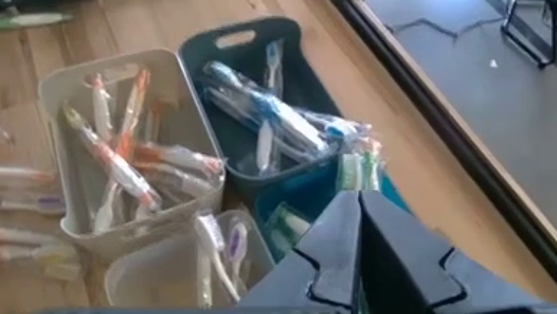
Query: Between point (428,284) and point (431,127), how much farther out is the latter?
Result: about 0.49 m
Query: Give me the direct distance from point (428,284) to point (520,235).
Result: about 0.48 m
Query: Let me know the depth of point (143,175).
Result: about 0.46 m
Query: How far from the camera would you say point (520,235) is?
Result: about 0.47 m
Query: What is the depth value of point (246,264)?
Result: about 0.40 m
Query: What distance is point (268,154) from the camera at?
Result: about 0.46 m
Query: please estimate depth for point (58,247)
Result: about 0.45 m
